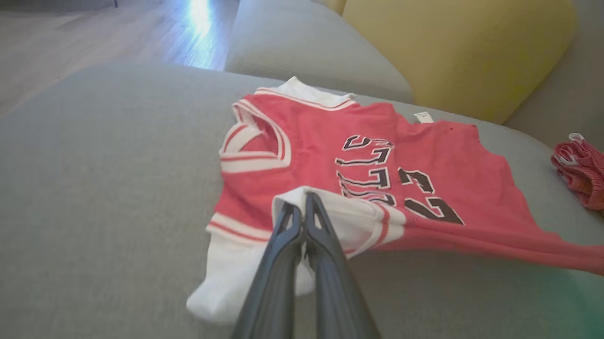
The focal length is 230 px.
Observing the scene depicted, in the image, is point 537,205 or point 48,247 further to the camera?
point 537,205

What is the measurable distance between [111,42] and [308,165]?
160.6 cm

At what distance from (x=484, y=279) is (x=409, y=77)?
75.2cm

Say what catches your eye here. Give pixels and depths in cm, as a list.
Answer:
- bright glare (200, 28): 169.2 cm

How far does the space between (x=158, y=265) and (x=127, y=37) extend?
170.2cm

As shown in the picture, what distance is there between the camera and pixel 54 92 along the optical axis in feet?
0.937

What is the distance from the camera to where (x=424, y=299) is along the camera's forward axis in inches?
7.99

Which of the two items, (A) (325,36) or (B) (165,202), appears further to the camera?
(A) (325,36)

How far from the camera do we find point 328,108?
0.357 metres

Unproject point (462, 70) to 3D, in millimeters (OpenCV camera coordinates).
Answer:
(447, -303, 625)

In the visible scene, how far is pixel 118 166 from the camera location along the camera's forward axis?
0.710 feet

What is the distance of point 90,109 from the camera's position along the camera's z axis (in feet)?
0.877

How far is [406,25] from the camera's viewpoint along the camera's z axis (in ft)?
2.720

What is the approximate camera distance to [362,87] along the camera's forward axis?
2.131ft

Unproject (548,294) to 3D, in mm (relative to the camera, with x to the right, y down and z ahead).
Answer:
(274, 129, 238)

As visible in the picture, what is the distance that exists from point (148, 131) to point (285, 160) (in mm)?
160

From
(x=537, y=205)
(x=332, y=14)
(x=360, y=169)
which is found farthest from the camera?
(x=332, y=14)

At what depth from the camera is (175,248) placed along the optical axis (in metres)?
0.180
